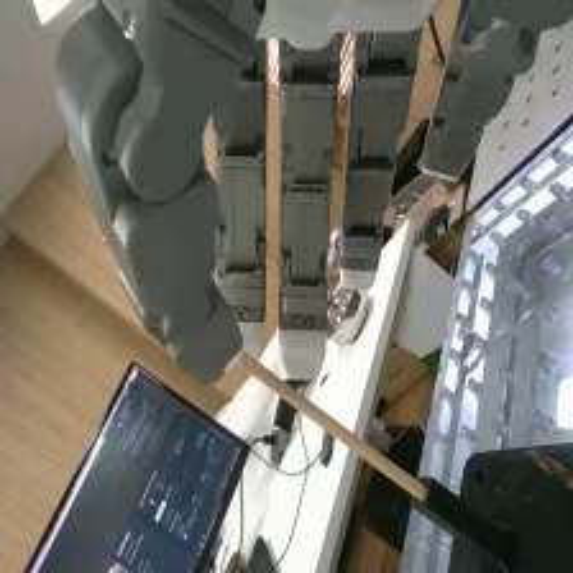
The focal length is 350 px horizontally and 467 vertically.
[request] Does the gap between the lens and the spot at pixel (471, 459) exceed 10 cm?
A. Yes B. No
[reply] A
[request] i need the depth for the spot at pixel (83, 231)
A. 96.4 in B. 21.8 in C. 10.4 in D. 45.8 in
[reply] A
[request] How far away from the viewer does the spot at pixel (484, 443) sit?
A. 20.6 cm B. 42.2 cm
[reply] A
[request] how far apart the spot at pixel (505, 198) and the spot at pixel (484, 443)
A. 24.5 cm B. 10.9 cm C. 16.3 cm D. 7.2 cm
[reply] C
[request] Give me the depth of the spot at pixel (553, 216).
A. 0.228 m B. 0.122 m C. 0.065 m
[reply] A
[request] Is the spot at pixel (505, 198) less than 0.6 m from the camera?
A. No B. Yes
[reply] B
